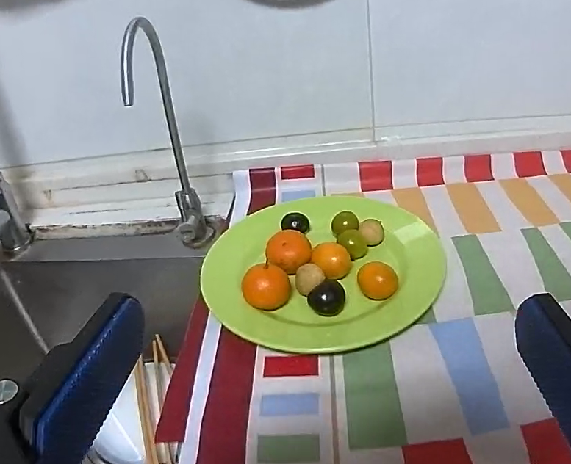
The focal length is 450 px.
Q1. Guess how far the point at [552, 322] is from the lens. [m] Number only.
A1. 0.090

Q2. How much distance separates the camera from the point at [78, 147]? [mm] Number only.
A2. 569

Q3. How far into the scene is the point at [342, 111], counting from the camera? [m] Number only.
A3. 0.530

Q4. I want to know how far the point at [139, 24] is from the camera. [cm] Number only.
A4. 33.7

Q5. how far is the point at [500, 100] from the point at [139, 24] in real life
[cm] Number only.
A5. 43.7

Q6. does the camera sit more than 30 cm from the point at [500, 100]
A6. Yes.

